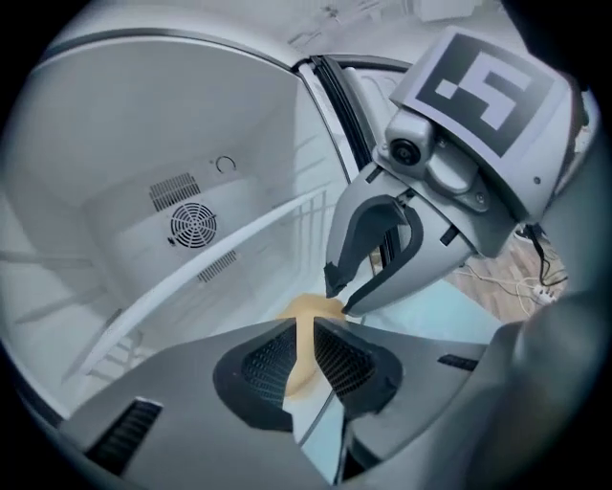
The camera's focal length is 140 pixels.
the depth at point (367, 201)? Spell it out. Four inches
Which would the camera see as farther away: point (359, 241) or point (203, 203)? Point (203, 203)
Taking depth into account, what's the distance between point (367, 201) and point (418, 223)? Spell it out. Two inches
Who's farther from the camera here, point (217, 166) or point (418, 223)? Point (217, 166)
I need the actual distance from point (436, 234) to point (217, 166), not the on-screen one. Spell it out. Fifteen inches
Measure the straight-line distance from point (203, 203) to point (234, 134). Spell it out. Seven inches
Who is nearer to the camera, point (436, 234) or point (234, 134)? Point (436, 234)
